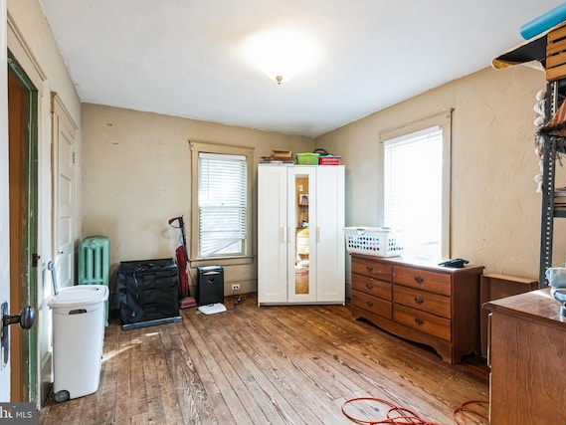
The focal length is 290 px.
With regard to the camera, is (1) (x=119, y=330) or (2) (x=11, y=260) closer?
(2) (x=11, y=260)

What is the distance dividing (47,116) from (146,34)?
915 millimetres

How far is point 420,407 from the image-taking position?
1884 mm

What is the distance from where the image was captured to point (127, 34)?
7.13 ft

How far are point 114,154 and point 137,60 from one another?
1.52 meters

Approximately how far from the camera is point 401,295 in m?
2.87

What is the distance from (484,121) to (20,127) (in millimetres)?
3520

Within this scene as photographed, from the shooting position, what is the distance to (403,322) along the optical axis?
9.30 ft

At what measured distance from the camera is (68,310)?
195cm

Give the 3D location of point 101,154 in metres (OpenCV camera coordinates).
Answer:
(-2.19, -0.70, 3.59)

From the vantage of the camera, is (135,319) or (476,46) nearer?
(476,46)

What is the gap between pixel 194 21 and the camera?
6.61 ft

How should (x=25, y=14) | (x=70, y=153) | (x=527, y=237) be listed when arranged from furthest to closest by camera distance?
(x=70, y=153) > (x=527, y=237) > (x=25, y=14)

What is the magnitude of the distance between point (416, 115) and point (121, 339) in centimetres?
385

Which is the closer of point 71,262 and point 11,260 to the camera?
point 11,260

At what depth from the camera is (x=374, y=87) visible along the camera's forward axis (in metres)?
3.03

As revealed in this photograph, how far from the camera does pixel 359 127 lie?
404cm

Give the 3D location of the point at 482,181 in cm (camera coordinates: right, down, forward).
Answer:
(180, -28, 264)

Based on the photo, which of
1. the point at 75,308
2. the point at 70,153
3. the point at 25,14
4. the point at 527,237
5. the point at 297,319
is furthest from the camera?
the point at 297,319

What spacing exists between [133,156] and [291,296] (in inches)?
107

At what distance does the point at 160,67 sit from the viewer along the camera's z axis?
2.66m

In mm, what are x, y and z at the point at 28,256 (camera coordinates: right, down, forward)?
(-1563, 269, 1822)

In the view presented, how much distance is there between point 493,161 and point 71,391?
3.70 m
